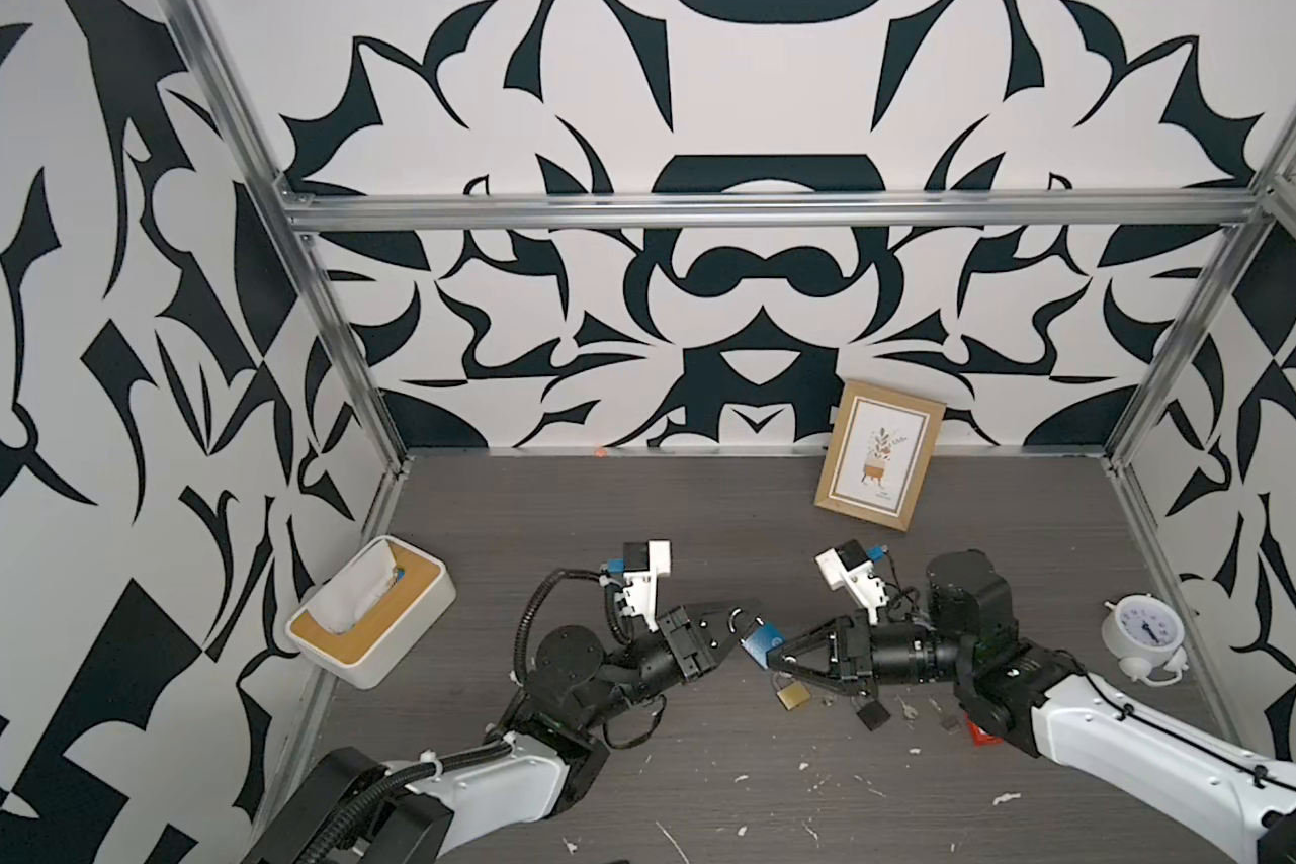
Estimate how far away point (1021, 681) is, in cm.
62.5
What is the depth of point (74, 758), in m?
0.661
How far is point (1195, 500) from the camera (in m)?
1.109
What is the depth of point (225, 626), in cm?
87.5
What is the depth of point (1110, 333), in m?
1.134
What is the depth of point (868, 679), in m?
0.684
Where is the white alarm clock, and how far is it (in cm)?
(1145, 634), 100.1 cm
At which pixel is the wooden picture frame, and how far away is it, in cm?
(880, 449), 111.7 cm
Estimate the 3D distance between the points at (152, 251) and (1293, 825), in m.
1.053
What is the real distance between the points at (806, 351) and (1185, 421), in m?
0.566
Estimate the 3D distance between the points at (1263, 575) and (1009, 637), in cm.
53.2
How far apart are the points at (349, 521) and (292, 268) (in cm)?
37.1
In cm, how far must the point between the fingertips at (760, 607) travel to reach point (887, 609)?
12.4
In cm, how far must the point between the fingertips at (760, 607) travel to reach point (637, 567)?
12.7
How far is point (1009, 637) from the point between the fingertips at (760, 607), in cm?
23.2
